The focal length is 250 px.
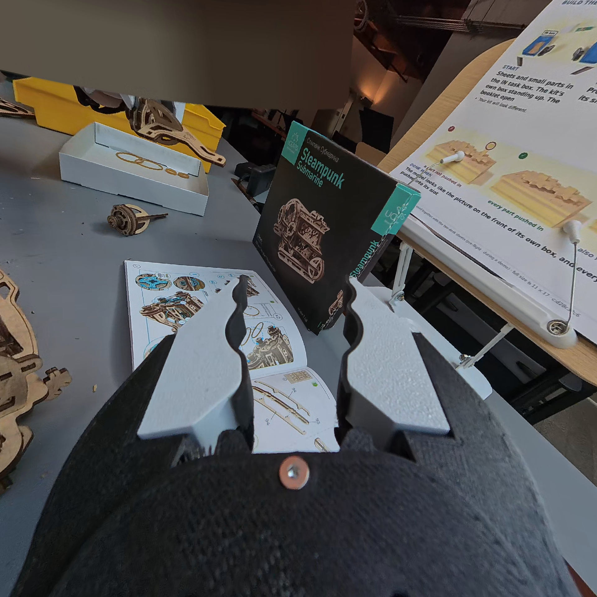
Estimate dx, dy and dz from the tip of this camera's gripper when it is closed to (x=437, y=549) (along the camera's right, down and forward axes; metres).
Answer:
(0.024, 0.054, -0.112)

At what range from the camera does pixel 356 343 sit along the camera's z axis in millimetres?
91

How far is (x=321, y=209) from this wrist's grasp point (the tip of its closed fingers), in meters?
0.14

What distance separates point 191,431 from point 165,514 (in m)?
0.02

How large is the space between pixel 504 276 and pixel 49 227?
426 millimetres

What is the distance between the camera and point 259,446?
16.3 centimetres

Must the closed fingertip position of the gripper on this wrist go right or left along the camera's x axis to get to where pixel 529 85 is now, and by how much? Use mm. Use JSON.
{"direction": "right", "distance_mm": 233}

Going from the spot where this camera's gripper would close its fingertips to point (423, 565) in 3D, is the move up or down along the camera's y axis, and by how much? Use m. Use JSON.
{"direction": "down", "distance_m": 0.055}

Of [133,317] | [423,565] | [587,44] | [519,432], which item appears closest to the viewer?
[423,565]

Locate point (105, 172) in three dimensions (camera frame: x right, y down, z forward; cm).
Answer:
(-24.2, -15.9, 31.4)

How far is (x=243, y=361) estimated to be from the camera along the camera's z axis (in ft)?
0.26

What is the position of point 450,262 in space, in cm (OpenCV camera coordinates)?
(14.9, -3.5, 24.5)

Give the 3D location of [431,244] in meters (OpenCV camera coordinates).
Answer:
(0.134, -0.054, 0.252)

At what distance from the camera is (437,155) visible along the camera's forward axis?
0.29 m

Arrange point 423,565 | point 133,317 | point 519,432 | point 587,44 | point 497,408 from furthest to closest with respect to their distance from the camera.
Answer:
point 497,408 → point 519,432 → point 587,44 → point 133,317 → point 423,565

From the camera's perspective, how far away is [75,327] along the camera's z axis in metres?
0.18

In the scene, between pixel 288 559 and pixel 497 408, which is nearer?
pixel 288 559

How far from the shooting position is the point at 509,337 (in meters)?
0.95

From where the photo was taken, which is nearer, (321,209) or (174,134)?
(174,134)

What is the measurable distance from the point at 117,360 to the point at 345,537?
7.40 inches

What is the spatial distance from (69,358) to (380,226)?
0.801 feet

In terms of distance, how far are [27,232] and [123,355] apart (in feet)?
0.53

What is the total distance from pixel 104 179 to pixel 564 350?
1.668ft

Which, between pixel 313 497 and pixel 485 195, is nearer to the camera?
pixel 313 497

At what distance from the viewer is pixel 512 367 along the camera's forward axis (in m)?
0.94

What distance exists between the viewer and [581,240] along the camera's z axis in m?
0.20

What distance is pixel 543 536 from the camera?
0.148 feet
